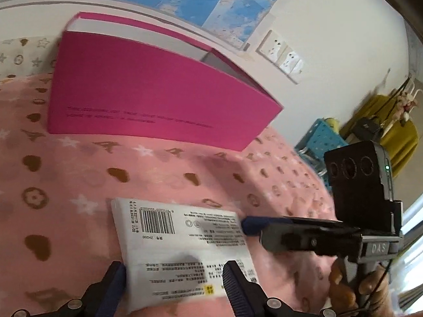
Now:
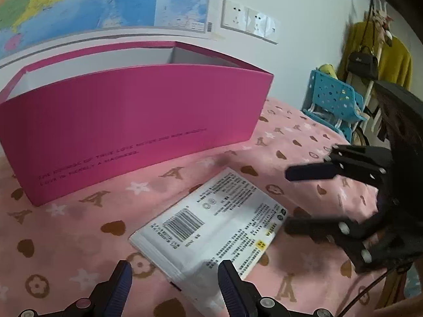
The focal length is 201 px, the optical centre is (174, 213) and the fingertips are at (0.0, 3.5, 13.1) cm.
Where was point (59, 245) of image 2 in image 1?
[66, 170]
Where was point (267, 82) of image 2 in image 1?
[275, 112]
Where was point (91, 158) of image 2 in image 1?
[118, 111]
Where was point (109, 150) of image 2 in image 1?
[134, 111]
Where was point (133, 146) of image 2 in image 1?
[154, 117]
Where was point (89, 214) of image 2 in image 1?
[99, 155]
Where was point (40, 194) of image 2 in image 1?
[61, 123]
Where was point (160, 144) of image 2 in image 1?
[175, 124]
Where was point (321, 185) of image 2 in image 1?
[290, 209]
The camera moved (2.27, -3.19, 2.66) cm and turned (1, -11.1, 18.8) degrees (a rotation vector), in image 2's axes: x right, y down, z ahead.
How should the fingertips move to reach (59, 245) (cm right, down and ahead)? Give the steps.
Same point in image 1: (66, 170)
Lens distortion: large, but it mostly cancels out here
With the camera's turn undone = (66, 170) rotated by (-1, 11.1, -18.8) degrees = (105, 205)
Disparity in x = 105 - 59 = 46 px
Pixels from centre = 105 - 174 = -69 px
Depth = (focal length × move right - pixels from centre × move ahead) / disparity = (201 × 2.27 - (-69) × 2.66) / 46 = (456.27 - (-183.54)) / 46 = 639.81 / 46 = 13.9 cm
Right of the camera ≈ -9.1 cm
Down from the camera ≈ 2.5 cm
From the fingertips = (right, down, depth) - fingertips = (-9.1, 2.5, 13.9) - (0.0, 3.5, 13.1) = (-9.1, -1.0, 0.8) cm
Would the fingertips close on that exact spot? no
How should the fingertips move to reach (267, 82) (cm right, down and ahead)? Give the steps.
Same point in image 1: (275, 112)
Lens distortion: too large to triangulate
Depth ≈ 18.8 cm
Right of the camera ≈ 11.4 cm
Down from the camera ≈ -16.1 cm
From the fingertips = (right, down, depth) - fingertips = (11.4, -16.1, 18.8) - (0.0, 3.5, 13.1) = (11.4, -19.6, 5.7) cm
Would the fingertips close on that exact spot? no
